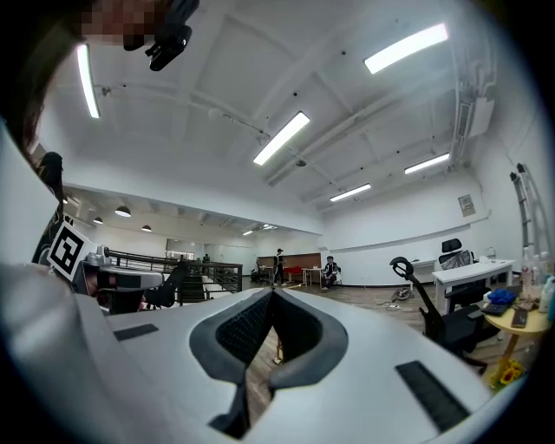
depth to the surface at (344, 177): 11.7 ft
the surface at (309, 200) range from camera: 15.5 ft
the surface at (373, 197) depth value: 13.0 ft
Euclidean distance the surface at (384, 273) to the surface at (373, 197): 8.7 ft
